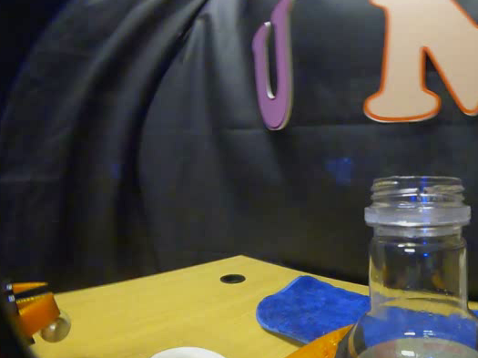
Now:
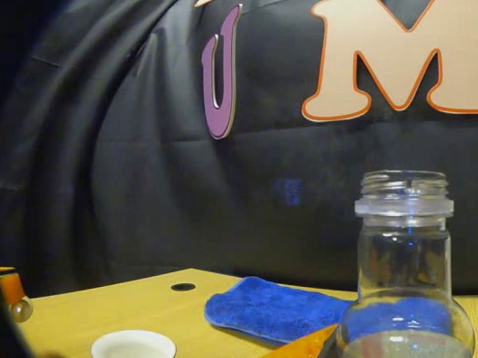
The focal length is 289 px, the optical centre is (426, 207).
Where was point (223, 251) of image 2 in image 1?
[278, 243]
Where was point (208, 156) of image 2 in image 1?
[263, 146]
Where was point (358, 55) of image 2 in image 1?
[425, 50]
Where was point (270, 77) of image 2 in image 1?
[328, 69]
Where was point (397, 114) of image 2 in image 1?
[467, 118]
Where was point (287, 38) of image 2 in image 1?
[345, 28]
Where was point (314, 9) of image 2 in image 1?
out of view
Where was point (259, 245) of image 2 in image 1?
[314, 241]
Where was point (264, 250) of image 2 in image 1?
[319, 247]
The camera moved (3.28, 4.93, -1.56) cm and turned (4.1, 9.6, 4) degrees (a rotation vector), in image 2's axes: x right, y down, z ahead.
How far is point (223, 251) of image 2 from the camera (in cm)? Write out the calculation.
Match in image 1: (278, 243)
Lens distortion: too large to triangulate
Depth ≈ 54.3 cm
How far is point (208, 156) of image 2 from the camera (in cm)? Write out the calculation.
Match in image 1: (263, 146)
Lens distortion: too large to triangulate
Depth ≈ 51.1 cm
